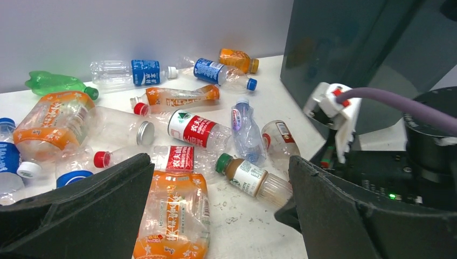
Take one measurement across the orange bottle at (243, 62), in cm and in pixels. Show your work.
Real size ≈ 11.7 cm
Edges: (220, 52), (257, 68)
Size in pixels = √((257 − 220)² + (68 − 52)²) = 40 px
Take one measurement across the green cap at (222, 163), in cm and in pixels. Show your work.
Real size ≈ 4.0 cm
Edges: (218, 172), (227, 154)
Size in pixels = √((227 − 218)² + (172 − 154)²) = 20 px
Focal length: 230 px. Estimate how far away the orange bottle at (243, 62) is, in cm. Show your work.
Distance = focal length × real size / size in pixels = 230 × 11.7 / 40 = 67.3 cm
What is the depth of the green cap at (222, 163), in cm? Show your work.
Distance = focal length × real size / size in pixels = 230 × 4.0 / 20 = 46.0 cm
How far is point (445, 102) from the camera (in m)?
0.169
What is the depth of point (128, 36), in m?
0.579
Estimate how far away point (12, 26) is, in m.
0.493
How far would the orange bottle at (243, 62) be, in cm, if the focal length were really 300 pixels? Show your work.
Distance = focal length × real size / size in pixels = 300 × 11.7 / 40 = 87.8 cm
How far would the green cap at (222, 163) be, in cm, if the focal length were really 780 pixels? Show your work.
Distance = focal length × real size / size in pixels = 780 × 4.0 / 20 = 156.0 cm
